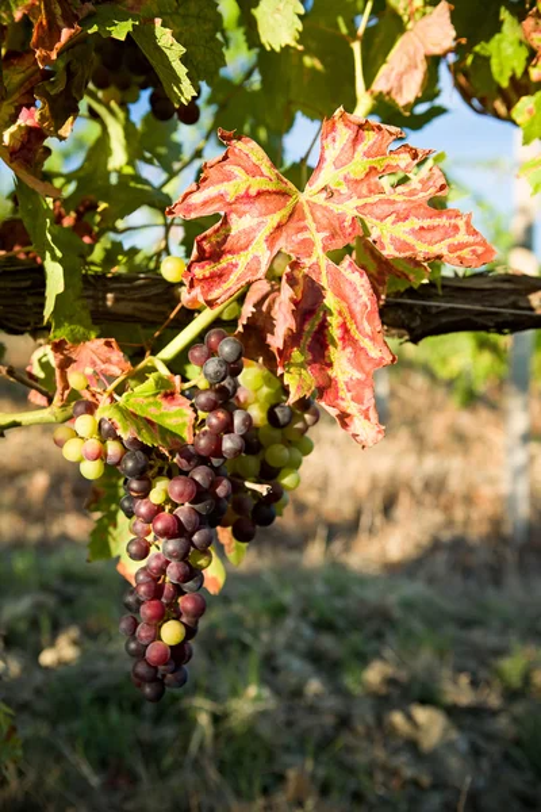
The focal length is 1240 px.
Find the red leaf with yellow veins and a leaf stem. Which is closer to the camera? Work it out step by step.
Red leaf with yellow veins: pixel (314, 229), depth ~ 63.2 cm
Leaf stem: pixel (194, 329), depth ~ 69.8 cm
Comparison: 63.2 < 69.8
Closer to the camera: red leaf with yellow veins
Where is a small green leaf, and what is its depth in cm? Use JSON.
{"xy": [165, 60], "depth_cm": 63.0}
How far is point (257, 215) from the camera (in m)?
0.621
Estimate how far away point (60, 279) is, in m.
0.698
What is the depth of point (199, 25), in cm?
68.1
